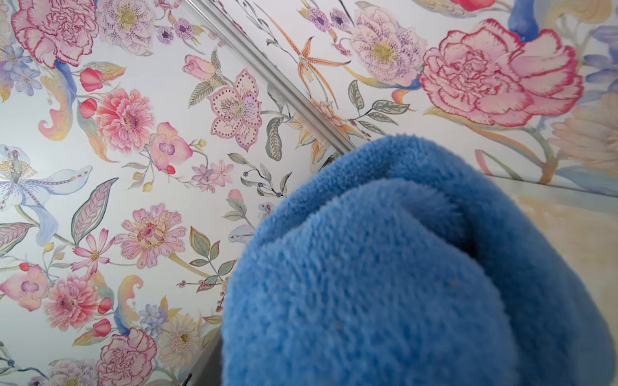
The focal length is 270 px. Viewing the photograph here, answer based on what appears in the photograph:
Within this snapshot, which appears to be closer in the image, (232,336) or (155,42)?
(232,336)

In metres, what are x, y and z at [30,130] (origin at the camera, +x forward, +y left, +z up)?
(0.504, 0.575, 0.118)

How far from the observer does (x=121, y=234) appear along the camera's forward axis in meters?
0.61

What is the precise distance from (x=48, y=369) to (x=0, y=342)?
0.11m

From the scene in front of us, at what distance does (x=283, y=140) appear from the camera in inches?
28.01

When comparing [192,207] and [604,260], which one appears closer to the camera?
[604,260]

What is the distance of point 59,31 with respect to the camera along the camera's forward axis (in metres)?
0.48

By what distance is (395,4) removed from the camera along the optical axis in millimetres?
277

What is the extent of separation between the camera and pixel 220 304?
73.5cm

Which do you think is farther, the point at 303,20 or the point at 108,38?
the point at 108,38

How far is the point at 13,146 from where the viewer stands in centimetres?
50.0

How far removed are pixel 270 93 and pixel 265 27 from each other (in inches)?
7.30

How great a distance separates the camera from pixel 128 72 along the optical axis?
547 mm

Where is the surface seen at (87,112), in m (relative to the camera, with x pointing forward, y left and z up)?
(0.535, 0.477, 0.161)

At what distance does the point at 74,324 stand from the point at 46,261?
0.15 meters

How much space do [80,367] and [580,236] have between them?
0.94 metres

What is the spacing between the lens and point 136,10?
1.730 feet

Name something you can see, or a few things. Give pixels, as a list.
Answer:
- cloth (390, 280)
